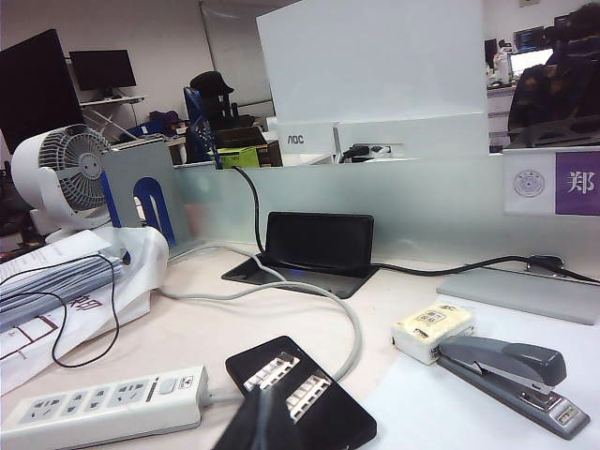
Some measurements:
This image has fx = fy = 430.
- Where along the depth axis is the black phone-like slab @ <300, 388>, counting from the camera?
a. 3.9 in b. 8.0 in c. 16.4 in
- c
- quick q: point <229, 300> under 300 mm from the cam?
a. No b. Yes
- a
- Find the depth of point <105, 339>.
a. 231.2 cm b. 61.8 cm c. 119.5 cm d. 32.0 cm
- b
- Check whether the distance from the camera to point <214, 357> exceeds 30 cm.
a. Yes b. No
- a
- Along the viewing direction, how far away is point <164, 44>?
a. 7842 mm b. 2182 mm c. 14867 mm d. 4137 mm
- d
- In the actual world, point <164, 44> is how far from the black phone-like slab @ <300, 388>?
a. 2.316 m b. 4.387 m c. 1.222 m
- b
